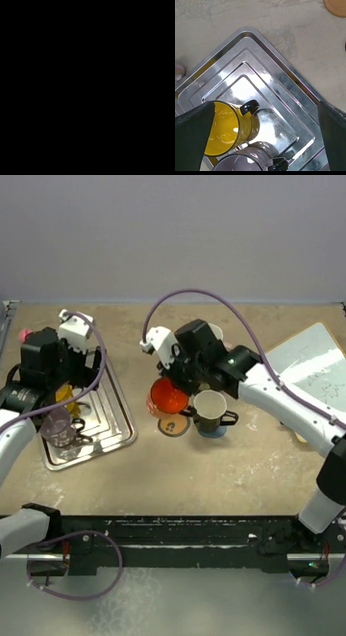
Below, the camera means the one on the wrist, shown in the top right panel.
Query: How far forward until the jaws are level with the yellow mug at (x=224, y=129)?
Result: Close to 0.084 meters.
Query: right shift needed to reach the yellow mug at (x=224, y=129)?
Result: no
